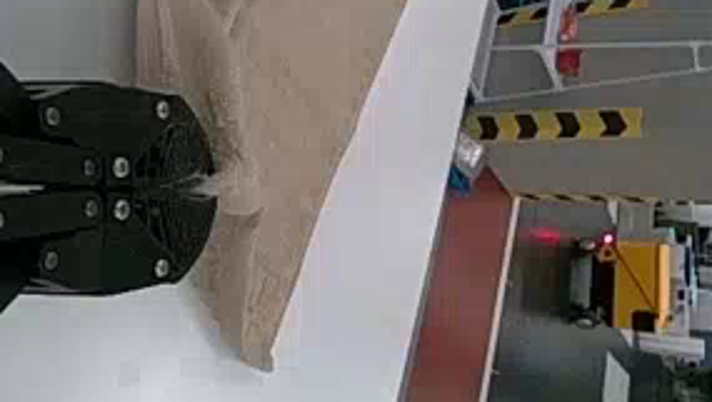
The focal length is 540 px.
The estimated depth of the spot at pixel column 473, row 335 from the camera is 2.9 m.
From where the picture was taken, the spot at pixel column 533, row 56 is about 2.5 m away.
Measured from the camera, the farther of the spot at pixel column 505, row 220 and the spot at pixel column 560, row 268 is the spot at pixel column 560, row 268.
